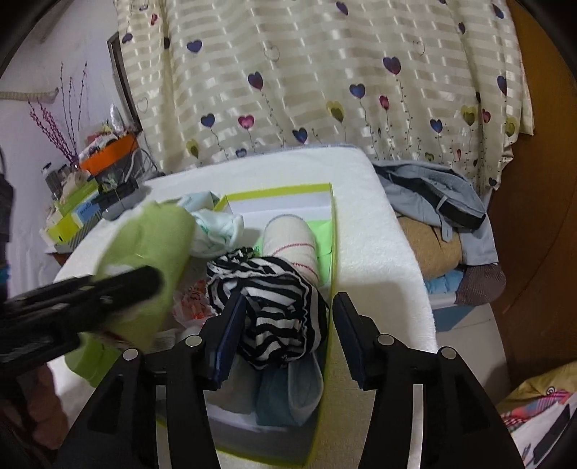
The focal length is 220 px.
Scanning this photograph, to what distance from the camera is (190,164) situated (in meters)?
0.683

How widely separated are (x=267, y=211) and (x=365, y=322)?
0.238 meters

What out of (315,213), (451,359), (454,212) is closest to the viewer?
(451,359)

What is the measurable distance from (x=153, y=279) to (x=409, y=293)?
193mm

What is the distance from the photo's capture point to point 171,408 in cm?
4.4

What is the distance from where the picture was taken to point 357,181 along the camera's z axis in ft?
1.075

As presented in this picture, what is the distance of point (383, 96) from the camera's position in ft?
1.719

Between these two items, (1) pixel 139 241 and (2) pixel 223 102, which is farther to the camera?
(2) pixel 223 102

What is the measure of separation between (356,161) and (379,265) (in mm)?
261

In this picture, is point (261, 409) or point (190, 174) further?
point (190, 174)

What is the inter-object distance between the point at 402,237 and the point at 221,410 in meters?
0.238

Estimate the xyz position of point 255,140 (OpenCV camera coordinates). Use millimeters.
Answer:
(-101, -330, 667)

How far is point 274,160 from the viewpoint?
0.461 m

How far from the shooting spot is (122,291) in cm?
9.0

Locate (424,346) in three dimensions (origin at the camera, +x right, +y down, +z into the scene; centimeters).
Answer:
(10.4, 7.9, 13.1)

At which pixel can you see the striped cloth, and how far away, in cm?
(274,310), 12.1 cm

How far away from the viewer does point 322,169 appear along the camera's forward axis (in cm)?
38.4

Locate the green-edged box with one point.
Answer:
(330, 231)

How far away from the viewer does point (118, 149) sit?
0.649 meters
